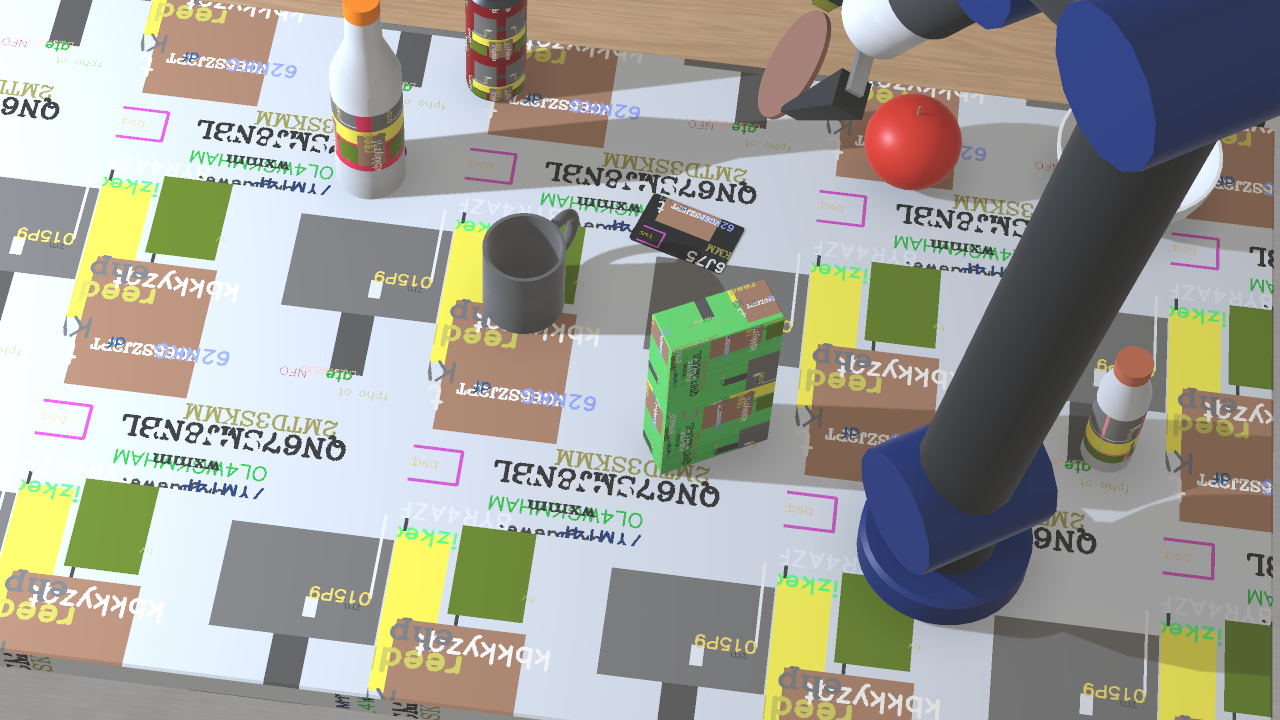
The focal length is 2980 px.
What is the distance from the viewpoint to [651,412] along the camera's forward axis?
7.833ft

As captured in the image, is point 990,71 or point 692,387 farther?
point 990,71

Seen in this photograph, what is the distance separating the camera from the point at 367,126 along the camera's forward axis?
247.5cm

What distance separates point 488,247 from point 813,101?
14.97 inches

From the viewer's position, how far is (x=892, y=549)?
2.326 meters

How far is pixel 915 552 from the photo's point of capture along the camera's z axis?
2.280 meters

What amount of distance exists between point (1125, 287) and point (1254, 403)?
599mm

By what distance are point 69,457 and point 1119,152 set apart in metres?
1.027

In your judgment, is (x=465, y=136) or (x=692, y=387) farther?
(x=465, y=136)

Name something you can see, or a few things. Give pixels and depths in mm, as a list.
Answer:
- coaster (794, 63): 2282 mm
- bottle (367, 106): 2453 mm

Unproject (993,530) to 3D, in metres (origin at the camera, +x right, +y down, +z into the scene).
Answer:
(0.269, 0.130, 2.274)

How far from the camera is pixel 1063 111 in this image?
264.4 cm

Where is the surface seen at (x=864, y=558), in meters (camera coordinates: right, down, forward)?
(0.178, 0.157, 2.359)

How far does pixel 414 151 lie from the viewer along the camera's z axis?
2591 mm

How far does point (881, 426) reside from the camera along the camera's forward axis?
245.6 centimetres

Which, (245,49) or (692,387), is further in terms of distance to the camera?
(245,49)

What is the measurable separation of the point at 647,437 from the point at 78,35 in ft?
2.141

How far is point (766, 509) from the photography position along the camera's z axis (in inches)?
94.80
